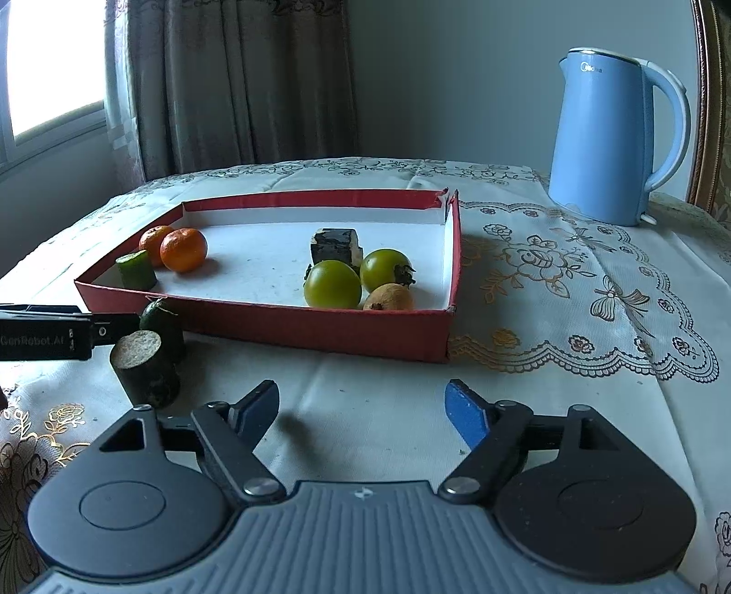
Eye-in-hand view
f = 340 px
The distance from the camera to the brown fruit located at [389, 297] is 18.8 centimeters.
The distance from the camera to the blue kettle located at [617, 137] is 29.0 centimeters.
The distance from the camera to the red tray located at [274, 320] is 18.0 centimeters.
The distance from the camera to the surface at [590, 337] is 18.5 centimeters.
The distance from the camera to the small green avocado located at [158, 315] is 17.3 centimeters.
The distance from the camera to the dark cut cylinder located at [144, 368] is 14.5 centimeters.
